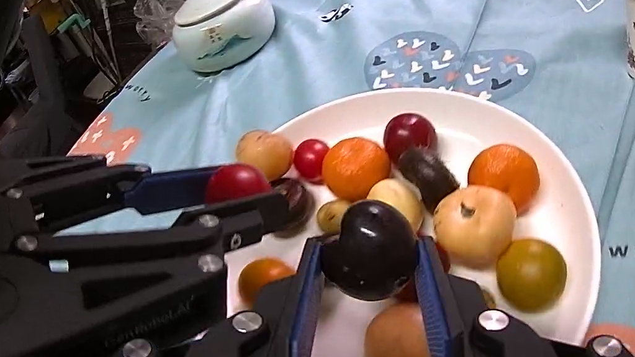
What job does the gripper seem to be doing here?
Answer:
Picking up a dark round fruit
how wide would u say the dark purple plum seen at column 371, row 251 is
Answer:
2.6cm
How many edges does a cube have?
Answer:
Twelve edges
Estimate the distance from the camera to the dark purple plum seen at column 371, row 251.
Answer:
10.7cm
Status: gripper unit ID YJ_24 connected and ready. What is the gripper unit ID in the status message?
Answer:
The gripper unit ID is YJ_24.
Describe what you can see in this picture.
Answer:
A black gripper reaches over a round white plate holding a mix of round fruit-like items in red, orange, dark purple, pale yellow and green. The plate sits on a light blue patterned cloth, with a small pale pot near the top left. A shiny, very dark round item is between the gripper's jaws.
